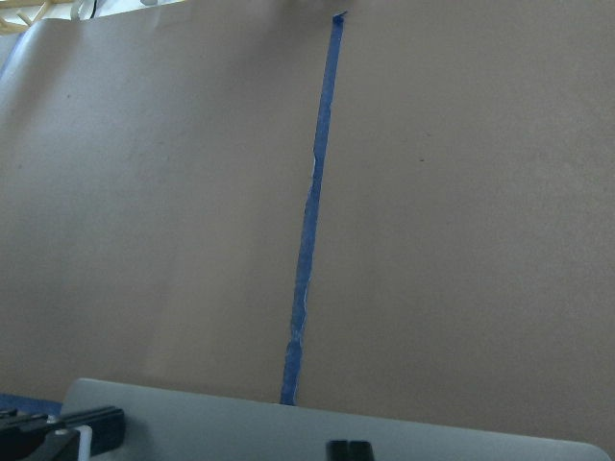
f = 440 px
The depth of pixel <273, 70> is 39 centimetres.
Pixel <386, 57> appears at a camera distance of 36 centimetres.
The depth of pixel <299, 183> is 33 centimetres.
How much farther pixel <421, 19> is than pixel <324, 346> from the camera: 10 centimetres.
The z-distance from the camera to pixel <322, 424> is 24 centimetres.
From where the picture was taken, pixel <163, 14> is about 47 centimetres away.
